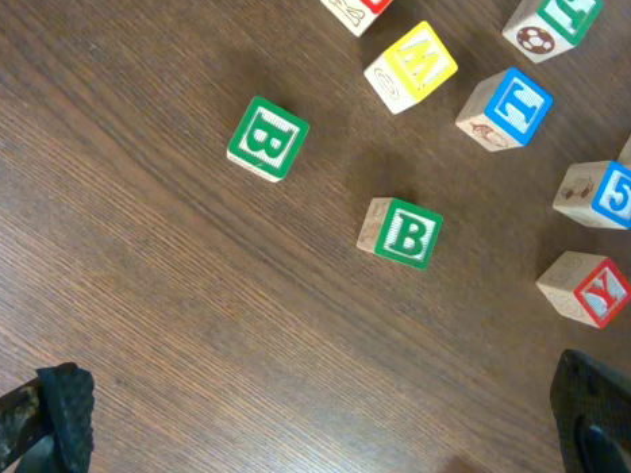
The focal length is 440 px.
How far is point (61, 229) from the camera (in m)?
0.220
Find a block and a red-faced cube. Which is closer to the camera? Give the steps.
Block: pixel (414, 66), depth ≈ 21.6 cm
Red-faced cube: pixel (585, 288), depth ≈ 24.1 cm
Compare the depths: 21.6 < 24.1
Answer: block
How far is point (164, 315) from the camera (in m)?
0.231
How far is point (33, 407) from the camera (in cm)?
7.6
